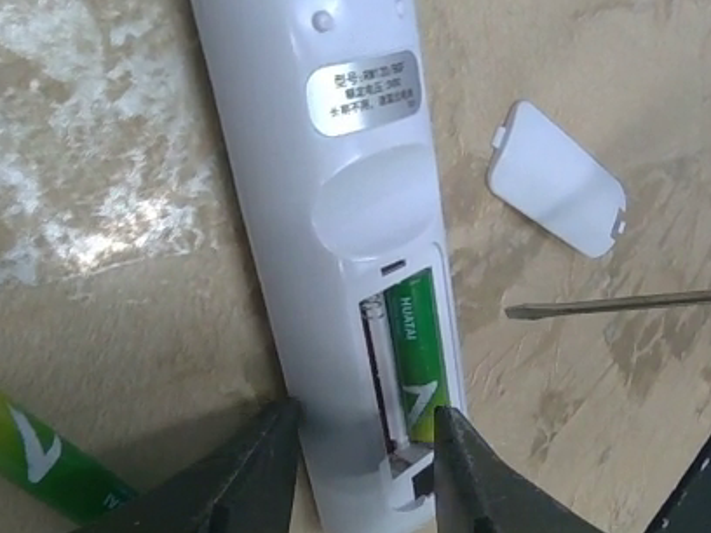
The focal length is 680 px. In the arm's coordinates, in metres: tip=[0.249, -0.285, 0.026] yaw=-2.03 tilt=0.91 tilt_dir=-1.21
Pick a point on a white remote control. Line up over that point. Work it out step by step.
White remote control: pixel (304, 112)
Going straight down, the gripper lands at: (364, 420)
Gap right in the image ≈ -0.019 m
Gap up in the image ≈ 0.064 m
Image right, in the arm's axes = (cos(yaw), sin(yaw)) = (cos(-2.03), sin(-2.03)) = (-0.443, -0.896)
Image up, in the arm's axes = (-sin(yaw), cos(yaw)) = (0.896, -0.443)
Move = gap right · image right + gap up · image up = -0.019 · (-0.443, -0.896) + 0.064 · (0.896, -0.443) = (0.066, -0.011) m
New position = tip + move = (0.249, -0.285) + (0.066, -0.011) = (0.315, -0.296) m
Distance to move = √(0.066² + (-0.011)²) = 0.067 m
Lined up before moving (within 0.02 m)? 0.067 ≥ 0.02, so no
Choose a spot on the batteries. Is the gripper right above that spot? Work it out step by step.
Batteries: pixel (417, 342)
Going straight down, the gripper lands at: (364, 420)
Gap right in the image ≈ 0.012 m
Gap up in the image ≈ 0.017 m
Image right, in the arm's axes = (cos(yaw), sin(yaw)) = (cos(-2.03), sin(-2.03)) = (-0.443, -0.896)
Image up, in the arm's axes = (-sin(yaw), cos(yaw)) = (0.896, -0.443)
Move = gap right · image right + gap up · image up = 0.012 · (-0.443, -0.896) + 0.017 · (0.896, -0.443) = (0.010, -0.018) m
New position = tip + move = (0.249, -0.285) + (0.010, -0.018) = (0.259, -0.303) m
Distance to move = √(0.010² + (-0.018)²) = 0.021 m
Lined up (within 0.02 m)? 0.021 ≥ 0.02, so no
